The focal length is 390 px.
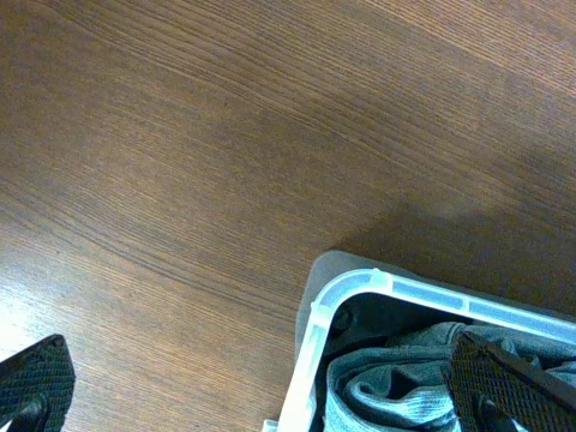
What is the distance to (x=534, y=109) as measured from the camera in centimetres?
33.0

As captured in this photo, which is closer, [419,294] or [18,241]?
[419,294]

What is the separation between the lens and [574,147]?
337mm

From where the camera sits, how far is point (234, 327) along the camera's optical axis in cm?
34.3

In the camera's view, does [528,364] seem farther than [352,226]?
No

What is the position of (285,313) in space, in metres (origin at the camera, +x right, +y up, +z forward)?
(-0.003, -0.086, 0.344)

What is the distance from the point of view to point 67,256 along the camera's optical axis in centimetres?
32.6

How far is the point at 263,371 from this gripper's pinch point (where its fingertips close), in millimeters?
278

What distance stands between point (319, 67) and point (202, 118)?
103mm

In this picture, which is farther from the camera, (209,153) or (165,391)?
(165,391)

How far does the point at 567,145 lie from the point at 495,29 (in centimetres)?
11.4

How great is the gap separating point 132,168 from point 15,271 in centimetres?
14.1

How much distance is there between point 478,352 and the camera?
0.282ft

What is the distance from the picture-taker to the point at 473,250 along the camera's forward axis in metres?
0.345

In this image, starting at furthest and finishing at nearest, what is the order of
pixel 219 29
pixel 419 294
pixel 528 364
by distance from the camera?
pixel 219 29
pixel 419 294
pixel 528 364

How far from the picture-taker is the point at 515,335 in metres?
0.219

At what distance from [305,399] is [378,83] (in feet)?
0.795

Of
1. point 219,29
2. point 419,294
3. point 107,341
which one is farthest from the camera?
point 107,341

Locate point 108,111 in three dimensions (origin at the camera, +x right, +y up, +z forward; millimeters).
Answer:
(-147, 86, 310)

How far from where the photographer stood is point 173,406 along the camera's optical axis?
1.154ft

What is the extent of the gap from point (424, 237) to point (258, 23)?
0.733 ft

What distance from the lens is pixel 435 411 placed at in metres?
0.202

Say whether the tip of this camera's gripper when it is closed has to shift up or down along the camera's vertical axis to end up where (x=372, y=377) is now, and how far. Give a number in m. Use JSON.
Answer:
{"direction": "down", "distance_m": 0.055}

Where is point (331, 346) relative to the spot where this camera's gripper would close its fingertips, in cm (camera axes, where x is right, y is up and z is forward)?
(3.2, -4.3, 13.8)

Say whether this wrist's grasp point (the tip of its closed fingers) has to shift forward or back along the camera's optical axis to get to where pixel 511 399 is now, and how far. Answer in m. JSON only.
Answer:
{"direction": "back", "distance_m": 0.020}

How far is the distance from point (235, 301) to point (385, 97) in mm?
213

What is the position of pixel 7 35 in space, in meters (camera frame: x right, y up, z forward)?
(-0.225, 0.145, 0.297)
